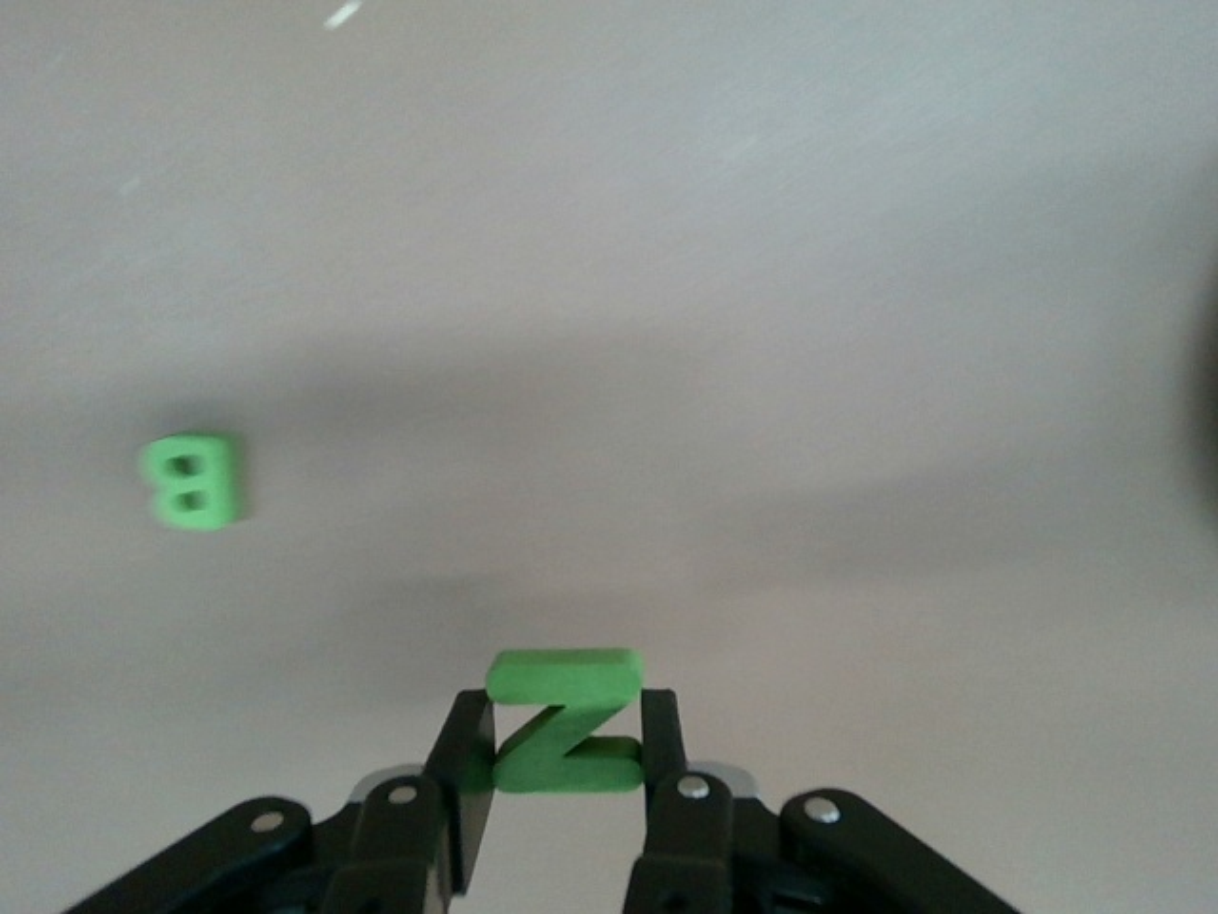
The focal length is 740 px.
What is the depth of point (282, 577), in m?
0.250
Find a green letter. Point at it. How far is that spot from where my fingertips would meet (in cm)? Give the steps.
Where the fingertips would meet: at (564, 728), depth ≈ 16.4 cm
Green letter: at (193, 467), depth ≈ 23.4 cm
Ahead = object depth - fingertip depth = 23.4 - 16.4 = 7.0 cm
Right of the fingertips ≈ -12.3 cm
Down from the fingertips ≈ -5.7 cm
Straight-line distance = √(ahead² + right² + down²) = √(7.0² + (-12.3)² + (-5.7)²) = 15.3 cm
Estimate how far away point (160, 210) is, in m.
0.218
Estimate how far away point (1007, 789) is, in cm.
27.8
